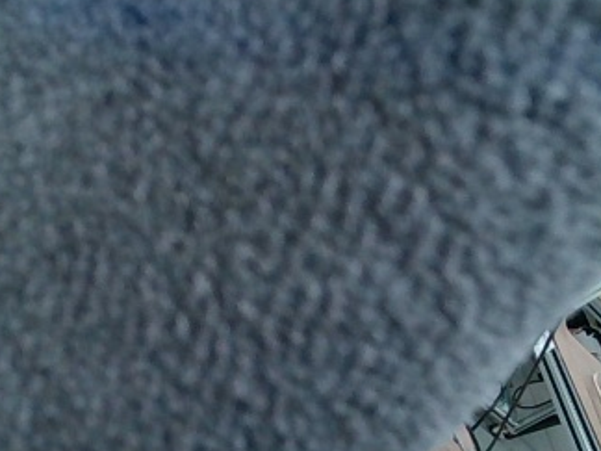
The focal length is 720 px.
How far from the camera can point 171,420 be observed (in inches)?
3.17

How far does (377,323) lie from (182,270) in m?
0.022

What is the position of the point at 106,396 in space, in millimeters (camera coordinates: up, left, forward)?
(-20, 23, 82)

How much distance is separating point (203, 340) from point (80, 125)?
30 millimetres

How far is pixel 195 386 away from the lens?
0.080 meters

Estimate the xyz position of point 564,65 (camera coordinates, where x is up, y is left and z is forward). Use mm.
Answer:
(15, -25, 70)

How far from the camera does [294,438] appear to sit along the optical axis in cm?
7.9

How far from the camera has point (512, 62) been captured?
7.0 cm

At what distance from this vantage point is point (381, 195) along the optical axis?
7.5 centimetres

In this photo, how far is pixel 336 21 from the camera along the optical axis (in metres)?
0.077

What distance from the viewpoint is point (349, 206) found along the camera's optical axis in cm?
7.6

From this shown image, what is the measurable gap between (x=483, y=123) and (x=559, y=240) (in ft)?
0.046

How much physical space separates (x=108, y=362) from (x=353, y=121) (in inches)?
1.55

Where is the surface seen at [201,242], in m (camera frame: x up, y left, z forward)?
(-0.002, 0.011, 0.080)

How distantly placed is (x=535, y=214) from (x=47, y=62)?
0.059 m

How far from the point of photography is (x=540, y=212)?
0.239ft

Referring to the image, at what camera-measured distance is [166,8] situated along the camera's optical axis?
0.083 meters
